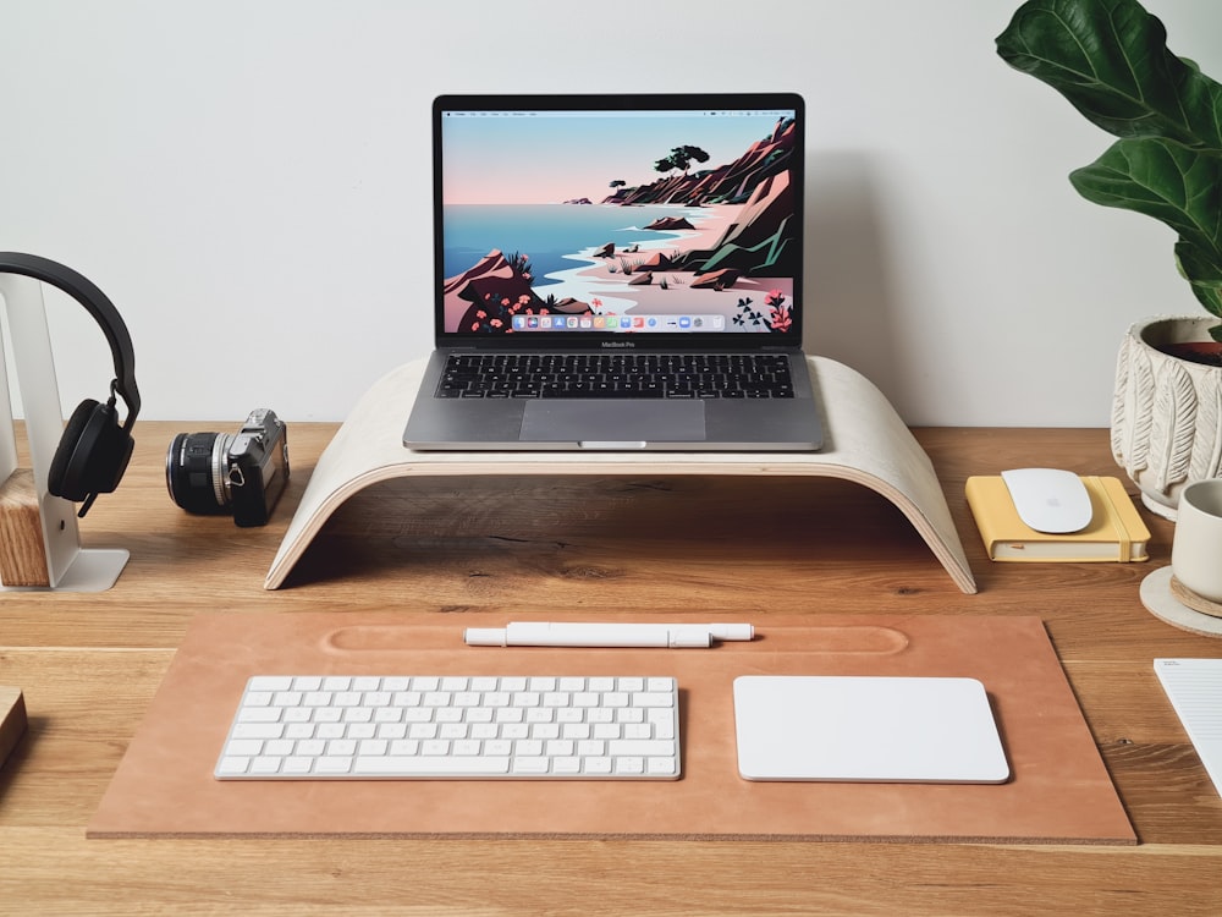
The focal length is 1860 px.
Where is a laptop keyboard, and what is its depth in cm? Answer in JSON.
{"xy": [617, 375], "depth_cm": 144.7}
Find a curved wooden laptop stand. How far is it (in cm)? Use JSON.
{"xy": [841, 455], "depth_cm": 134.9}
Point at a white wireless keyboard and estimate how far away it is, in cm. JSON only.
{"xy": [452, 730], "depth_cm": 120.0}
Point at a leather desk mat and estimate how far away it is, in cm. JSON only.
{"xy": [615, 811], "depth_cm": 114.9}
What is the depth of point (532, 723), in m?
1.207
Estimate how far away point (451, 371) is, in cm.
145.6
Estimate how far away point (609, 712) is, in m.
1.215
